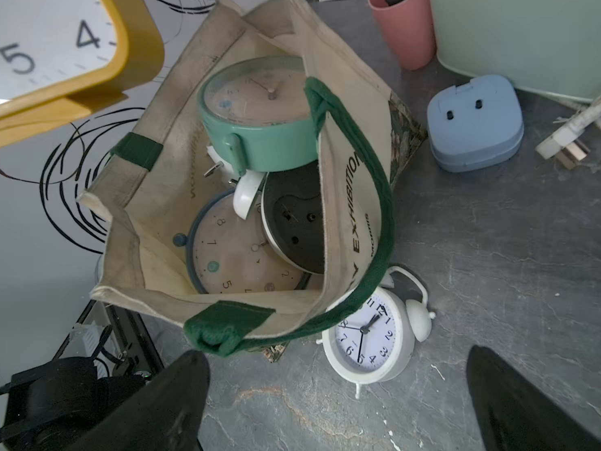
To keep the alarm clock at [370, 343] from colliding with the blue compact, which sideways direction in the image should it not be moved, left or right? Right.
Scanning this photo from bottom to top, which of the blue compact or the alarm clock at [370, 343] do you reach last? The blue compact.
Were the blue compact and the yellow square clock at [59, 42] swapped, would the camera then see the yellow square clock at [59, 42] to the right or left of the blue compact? Right.
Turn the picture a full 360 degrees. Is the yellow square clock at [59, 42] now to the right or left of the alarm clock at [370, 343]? Left.
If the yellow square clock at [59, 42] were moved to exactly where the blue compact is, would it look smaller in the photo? Yes.
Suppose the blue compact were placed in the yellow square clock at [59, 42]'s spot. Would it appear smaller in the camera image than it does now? No.
